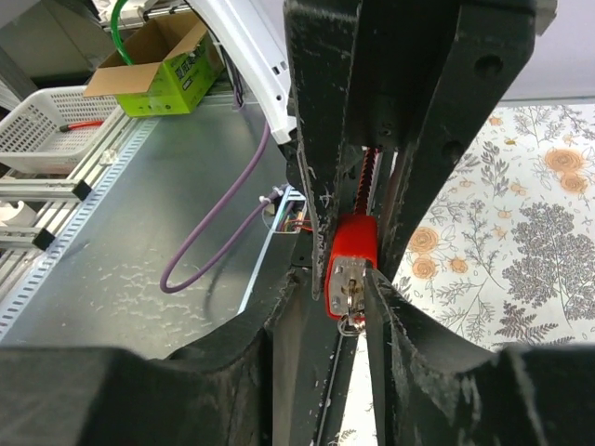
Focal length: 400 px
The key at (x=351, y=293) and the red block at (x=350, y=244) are 0.019m apart.
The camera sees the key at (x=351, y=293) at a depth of 0.152m.
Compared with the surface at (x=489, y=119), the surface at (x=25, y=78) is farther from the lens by 1.468m.
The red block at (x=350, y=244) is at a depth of 0.152m.
